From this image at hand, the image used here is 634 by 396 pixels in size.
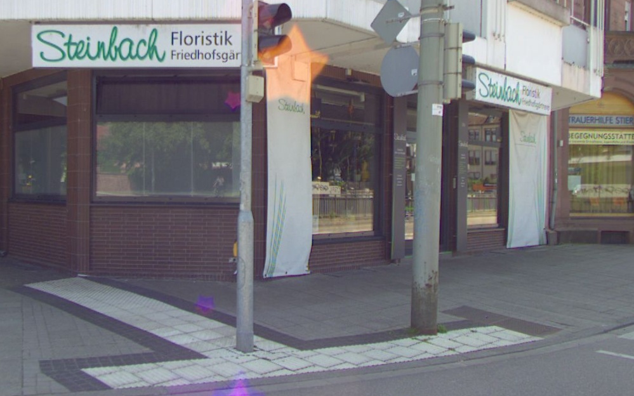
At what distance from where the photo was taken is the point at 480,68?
1058 cm

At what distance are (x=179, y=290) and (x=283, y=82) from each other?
3.36 meters

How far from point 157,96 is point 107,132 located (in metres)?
1.17

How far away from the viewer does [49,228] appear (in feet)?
32.2

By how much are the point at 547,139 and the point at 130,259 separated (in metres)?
11.6

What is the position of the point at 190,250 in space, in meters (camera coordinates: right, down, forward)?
(-1.89, 0.76, 9.26)

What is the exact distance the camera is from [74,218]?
9.15 meters

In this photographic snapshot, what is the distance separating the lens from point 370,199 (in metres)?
11.7

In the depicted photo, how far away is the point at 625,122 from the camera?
60.9 feet

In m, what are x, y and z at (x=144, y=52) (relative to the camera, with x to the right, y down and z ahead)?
(-2.08, -1.70, 7.37)

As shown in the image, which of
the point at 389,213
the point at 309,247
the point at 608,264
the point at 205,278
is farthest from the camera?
the point at 608,264

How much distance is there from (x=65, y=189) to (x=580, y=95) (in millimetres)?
11186

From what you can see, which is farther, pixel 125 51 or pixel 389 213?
pixel 389 213

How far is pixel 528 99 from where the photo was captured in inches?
468

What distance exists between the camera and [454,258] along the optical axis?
12.7 meters

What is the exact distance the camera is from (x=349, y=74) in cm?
1075

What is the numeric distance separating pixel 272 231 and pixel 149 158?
2173mm

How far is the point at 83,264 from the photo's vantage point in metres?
9.10

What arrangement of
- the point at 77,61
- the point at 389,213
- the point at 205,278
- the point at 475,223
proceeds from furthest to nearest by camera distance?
1. the point at 475,223
2. the point at 389,213
3. the point at 205,278
4. the point at 77,61

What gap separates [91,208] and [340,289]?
3.86 m

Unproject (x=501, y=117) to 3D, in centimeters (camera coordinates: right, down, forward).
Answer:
(419, -181, 1551)

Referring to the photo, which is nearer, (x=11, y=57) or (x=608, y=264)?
(x=11, y=57)

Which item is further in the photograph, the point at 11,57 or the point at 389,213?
the point at 389,213
